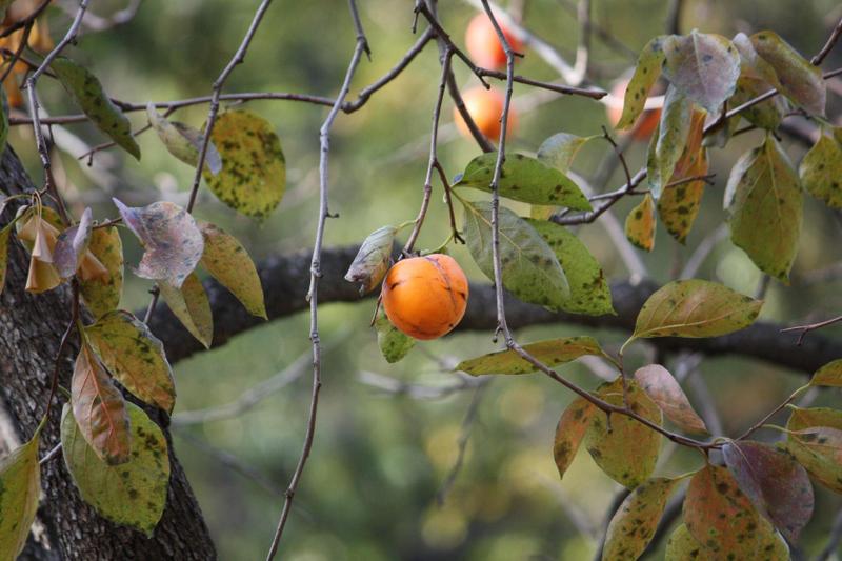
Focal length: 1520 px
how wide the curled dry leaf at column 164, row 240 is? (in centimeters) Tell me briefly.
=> Roughly 4.4 centimeters.
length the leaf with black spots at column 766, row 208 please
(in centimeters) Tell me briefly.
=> Somewhere around 9.7 centimeters.
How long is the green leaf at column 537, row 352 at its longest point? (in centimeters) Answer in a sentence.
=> My estimate is 8.8 centimeters.
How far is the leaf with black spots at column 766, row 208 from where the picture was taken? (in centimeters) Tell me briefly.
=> Around 103.6 centimeters.
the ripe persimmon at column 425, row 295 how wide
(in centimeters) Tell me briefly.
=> About 5.3 centimeters, judging by the image.
